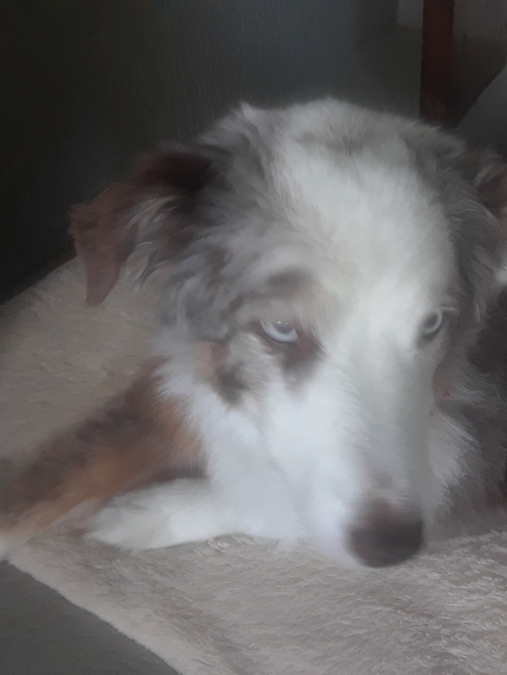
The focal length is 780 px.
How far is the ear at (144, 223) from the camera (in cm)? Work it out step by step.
Endpoints: (81, 259), (213, 162)
Actual span ≈ 9.1 cm
Span in the image = √((213 − 81)² + (259 − 162)²) = 164 px
Distance = focal length × actual span ÷ span in the image = 780 × 9.1 ÷ 164 = 43.3 cm
